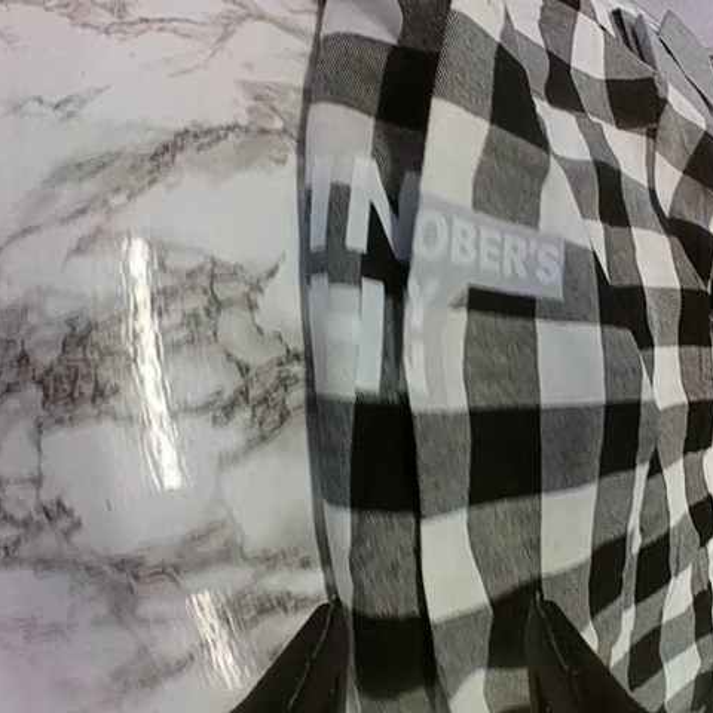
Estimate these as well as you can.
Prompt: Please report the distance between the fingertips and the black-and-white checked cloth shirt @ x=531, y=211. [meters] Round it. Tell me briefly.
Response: 0.16 m.

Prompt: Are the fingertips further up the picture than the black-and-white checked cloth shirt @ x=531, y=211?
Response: No.

